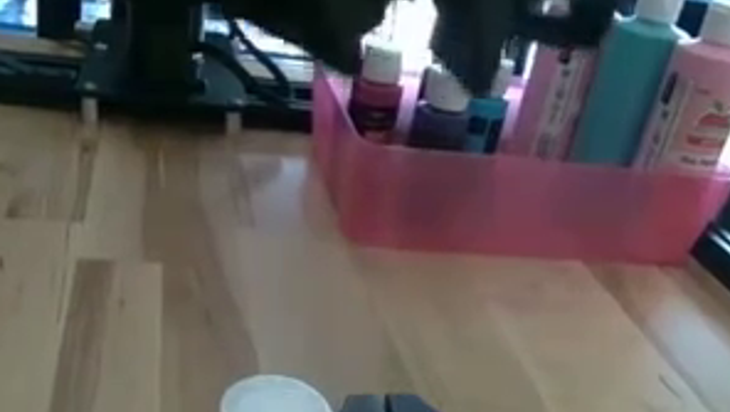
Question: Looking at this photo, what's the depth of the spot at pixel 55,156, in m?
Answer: 0.518 metres

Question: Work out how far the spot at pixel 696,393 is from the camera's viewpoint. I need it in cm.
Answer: 40.7 centimetres

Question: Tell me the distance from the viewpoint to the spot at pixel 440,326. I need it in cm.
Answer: 41.8 centimetres

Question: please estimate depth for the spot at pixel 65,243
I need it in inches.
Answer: 16.7 inches

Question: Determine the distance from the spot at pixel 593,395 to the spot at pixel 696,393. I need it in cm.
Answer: 6.1 centimetres

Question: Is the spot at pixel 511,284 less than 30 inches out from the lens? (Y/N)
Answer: Y

